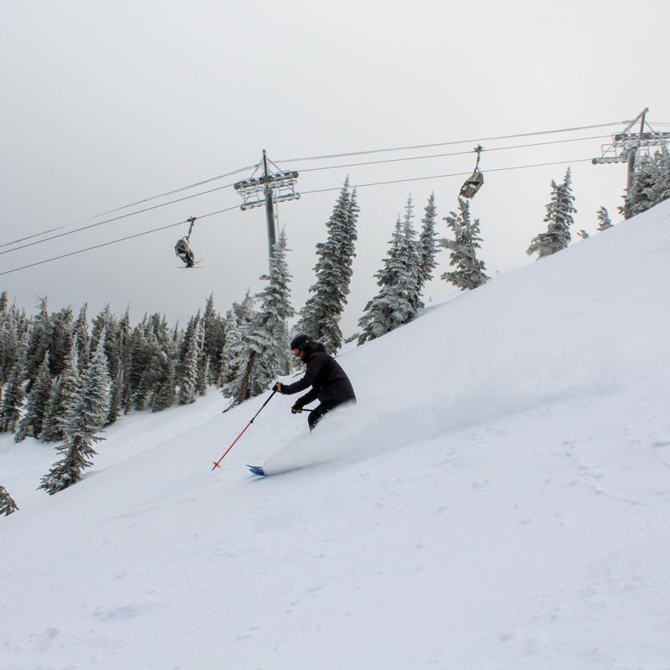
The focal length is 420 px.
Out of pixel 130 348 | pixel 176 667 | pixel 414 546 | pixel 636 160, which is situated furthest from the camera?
pixel 130 348

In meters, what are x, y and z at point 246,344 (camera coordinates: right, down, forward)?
(-6.02, 0.66, 28.78)

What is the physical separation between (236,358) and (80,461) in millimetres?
12879

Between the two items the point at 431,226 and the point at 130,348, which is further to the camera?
the point at 130,348

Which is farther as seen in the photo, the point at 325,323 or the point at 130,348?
the point at 130,348

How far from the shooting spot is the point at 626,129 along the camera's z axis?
2600cm

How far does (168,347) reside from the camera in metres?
79.2

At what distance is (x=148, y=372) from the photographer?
224 feet

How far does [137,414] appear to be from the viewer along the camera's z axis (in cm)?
6650

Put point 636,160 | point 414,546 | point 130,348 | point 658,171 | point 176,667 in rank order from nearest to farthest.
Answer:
point 176,667, point 414,546, point 636,160, point 658,171, point 130,348

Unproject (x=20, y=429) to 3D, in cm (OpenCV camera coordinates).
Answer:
(-4202, 1259, 5644)

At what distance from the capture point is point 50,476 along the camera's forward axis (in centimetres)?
2919

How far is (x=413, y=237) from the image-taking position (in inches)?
1248

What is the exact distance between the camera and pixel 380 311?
103 ft

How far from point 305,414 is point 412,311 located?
20965 millimetres

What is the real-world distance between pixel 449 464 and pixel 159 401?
6653cm

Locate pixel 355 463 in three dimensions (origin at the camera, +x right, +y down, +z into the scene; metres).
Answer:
(0.30, 1.89, 6.23)

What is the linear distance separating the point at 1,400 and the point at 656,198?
83.0m

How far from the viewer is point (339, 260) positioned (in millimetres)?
32219

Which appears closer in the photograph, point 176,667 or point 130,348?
point 176,667

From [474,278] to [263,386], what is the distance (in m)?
18.4

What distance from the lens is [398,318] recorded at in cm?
3056

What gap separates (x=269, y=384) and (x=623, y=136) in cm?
2768
